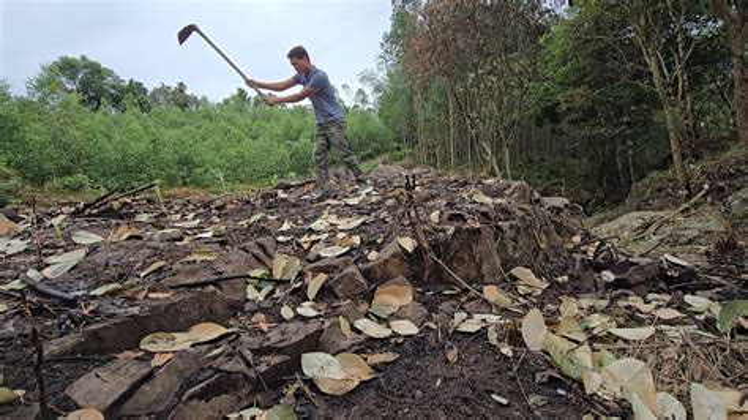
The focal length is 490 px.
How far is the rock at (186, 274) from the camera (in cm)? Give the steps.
Edge pixels: (162, 282), (215, 271)
Real size ≈ 22.3 cm
Size in the image = √((215 - 162)² + (282 - 271)²) = 54 px
Depth = focal length · real size / size in the image = 490 · 22.3 / 54 = 202.4 cm
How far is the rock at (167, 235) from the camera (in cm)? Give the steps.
Edge pixels: (151, 236), (183, 234)
Real size ≈ 17.1 cm
Size in the image = √((183 - 151)² + (236 - 234)²) = 32 px
Depth = focal length · real size / size in the image = 490 · 17.1 / 32 = 261.8 cm
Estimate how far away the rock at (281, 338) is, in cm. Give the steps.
Edge pixels: (240, 339), (320, 336)
Real size ≈ 26.9 cm
Size in the image = √((320 - 240)² + (339 - 336)²) = 80 px
Depth = focal length · real size / size in the image = 490 · 26.9 / 80 = 164.8 cm
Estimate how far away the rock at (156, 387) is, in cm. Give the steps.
Edge pixels: (128, 416), (193, 350)
Real size ≈ 26.8 cm
Size in the image = √((193 - 128)² + (416 - 350)²) = 93 px
Depth = focal length · real size / size in the image = 490 · 26.8 / 93 = 141.2 cm
